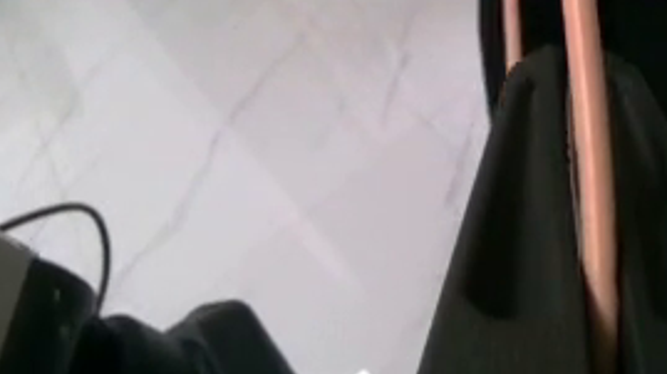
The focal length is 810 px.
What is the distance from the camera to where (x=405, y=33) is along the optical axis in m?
2.070

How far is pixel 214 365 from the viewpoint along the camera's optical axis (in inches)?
22.21

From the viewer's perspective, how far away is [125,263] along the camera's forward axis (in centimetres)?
202.6

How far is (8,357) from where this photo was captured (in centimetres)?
45.6

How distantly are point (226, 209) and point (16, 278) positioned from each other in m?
1.507

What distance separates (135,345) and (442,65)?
1494 mm

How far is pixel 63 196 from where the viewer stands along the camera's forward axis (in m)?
2.352

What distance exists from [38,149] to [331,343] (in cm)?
138.5

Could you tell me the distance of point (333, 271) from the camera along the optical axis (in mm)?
1689

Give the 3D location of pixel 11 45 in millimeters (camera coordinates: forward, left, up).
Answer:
(3193, 1157, 530)

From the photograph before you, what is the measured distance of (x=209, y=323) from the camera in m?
0.593

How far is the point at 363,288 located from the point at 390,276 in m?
0.059

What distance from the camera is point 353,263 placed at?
1671 mm

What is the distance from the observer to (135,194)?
7.190 ft

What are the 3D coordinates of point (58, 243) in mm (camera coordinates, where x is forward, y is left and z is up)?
(2169, 654, -130)

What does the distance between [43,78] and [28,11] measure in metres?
0.582

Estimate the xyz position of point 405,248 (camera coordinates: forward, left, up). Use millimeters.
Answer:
(1630, -147, -122)
